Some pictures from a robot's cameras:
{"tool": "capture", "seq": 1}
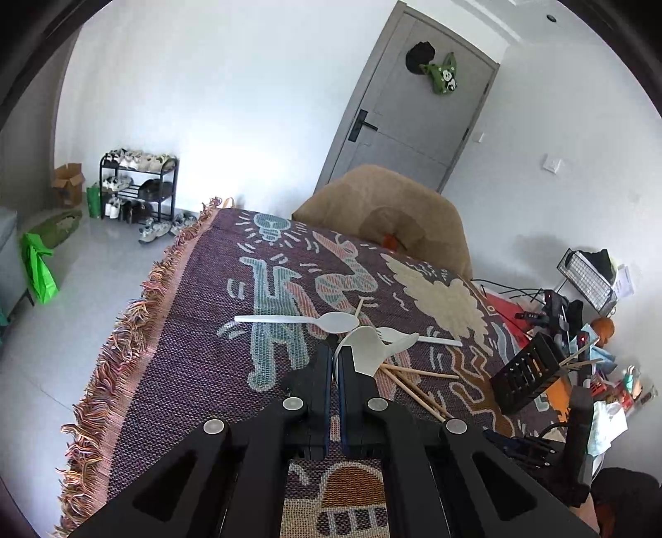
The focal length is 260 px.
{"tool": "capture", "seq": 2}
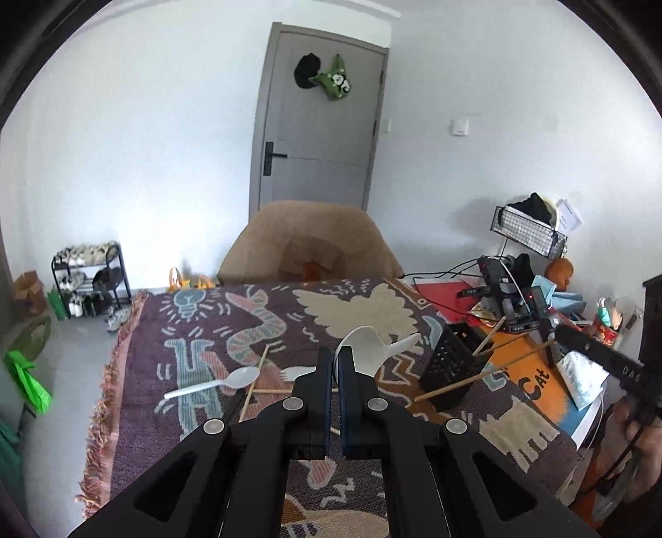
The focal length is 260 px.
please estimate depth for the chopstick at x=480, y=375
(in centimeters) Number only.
31.7
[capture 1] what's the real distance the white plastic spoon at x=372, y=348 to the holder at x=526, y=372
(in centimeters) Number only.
29.5
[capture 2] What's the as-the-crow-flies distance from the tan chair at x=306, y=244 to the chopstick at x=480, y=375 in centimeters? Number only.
62.9
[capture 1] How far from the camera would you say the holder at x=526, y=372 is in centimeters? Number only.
28.8
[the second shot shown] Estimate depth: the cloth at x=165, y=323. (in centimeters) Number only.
43.2
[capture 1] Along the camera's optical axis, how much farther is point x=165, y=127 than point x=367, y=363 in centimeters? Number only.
103.4
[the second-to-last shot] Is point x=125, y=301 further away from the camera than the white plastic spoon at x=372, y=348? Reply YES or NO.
YES
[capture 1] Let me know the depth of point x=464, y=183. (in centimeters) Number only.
146.3
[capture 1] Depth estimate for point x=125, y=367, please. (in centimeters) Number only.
17.4
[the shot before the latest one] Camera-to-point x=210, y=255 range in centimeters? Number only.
34.9
